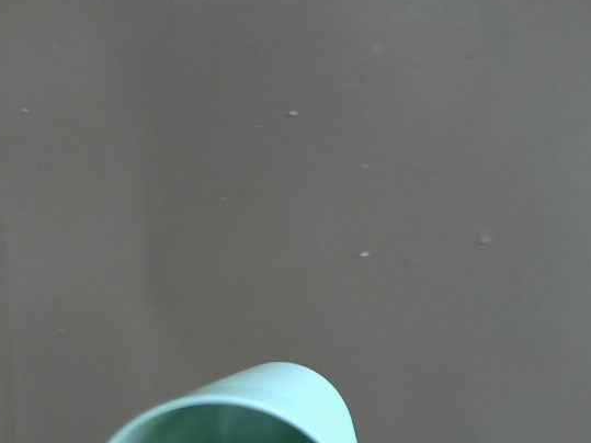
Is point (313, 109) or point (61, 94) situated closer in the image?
point (313, 109)

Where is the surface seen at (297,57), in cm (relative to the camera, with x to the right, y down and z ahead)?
(0.1, -8.7, 26.6)

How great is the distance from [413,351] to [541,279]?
0.071 meters

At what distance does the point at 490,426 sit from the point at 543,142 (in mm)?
140

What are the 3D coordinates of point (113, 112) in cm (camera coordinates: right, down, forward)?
(-9.9, -6.0, 28.0)

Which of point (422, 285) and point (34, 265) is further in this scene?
point (34, 265)

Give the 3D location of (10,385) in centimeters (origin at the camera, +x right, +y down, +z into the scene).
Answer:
(-15.2, 8.8, 27.9)

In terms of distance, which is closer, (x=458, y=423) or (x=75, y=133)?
(x=458, y=423)

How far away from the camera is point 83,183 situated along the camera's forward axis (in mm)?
280

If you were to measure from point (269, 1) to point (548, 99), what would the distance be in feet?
0.502

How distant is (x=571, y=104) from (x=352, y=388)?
0.580ft

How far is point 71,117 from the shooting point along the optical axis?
0.284 metres

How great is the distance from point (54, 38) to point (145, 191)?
104mm

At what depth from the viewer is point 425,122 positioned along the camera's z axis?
0.832 feet

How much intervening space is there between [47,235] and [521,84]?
26.0 centimetres

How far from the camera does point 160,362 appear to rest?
26.7cm

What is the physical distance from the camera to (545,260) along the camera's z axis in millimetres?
240

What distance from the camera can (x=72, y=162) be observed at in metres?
0.282

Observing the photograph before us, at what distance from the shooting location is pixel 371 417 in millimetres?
248

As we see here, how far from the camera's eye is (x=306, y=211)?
0.260m

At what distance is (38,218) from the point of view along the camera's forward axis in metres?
0.283
